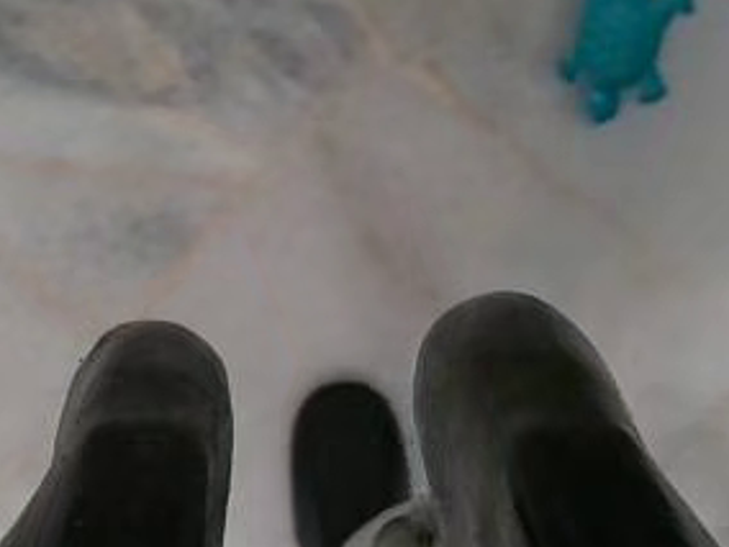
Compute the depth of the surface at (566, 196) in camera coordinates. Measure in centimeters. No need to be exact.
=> 63 centimetres
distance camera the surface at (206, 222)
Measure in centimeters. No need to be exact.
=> 62 centimetres
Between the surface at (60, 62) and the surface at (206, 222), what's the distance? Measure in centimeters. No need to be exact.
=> 13 centimetres
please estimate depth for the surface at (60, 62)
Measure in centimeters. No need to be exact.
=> 62 centimetres
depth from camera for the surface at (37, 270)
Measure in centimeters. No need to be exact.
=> 61 centimetres
